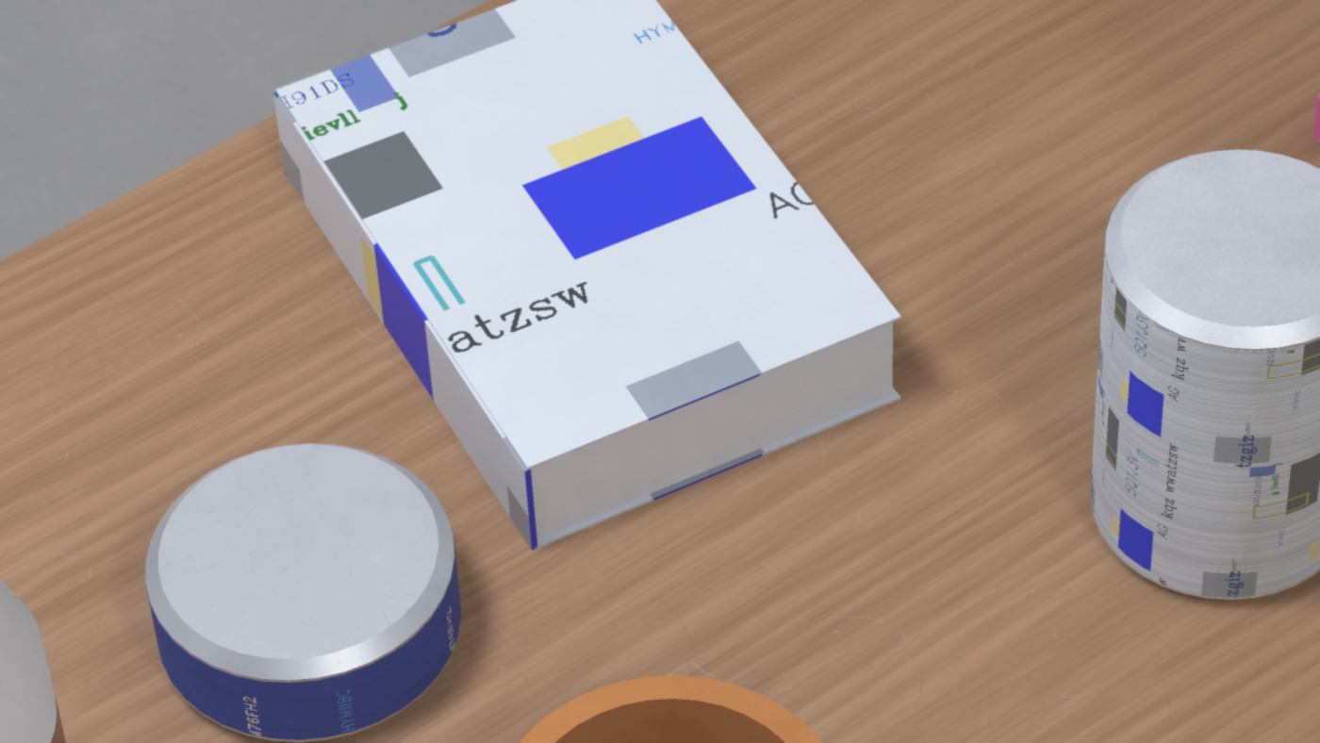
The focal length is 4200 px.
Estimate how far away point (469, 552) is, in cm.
119.3
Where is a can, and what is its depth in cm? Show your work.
Position in the image: (304, 592)
Edges: (153, 622), (455, 563)
Size in the image = √((455 - 153)² + (622 - 563)²) = 308 px
True size ≈ 8.4 cm
Distance = focal length × true size / size in the image = 4200 × 8.4 / 308 = 114.5 cm
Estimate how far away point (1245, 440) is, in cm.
111.7
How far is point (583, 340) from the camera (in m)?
1.199
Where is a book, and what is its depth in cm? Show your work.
Position in the image: (585, 255)
Edges: (409, 361), (757, 133)
Size in the image = √((757 - 409)² + (361 - 133)²) = 416 px
True size ≈ 12.5 cm
Distance = focal length × true size / size in the image = 4200 × 12.5 / 416 = 126.2 cm
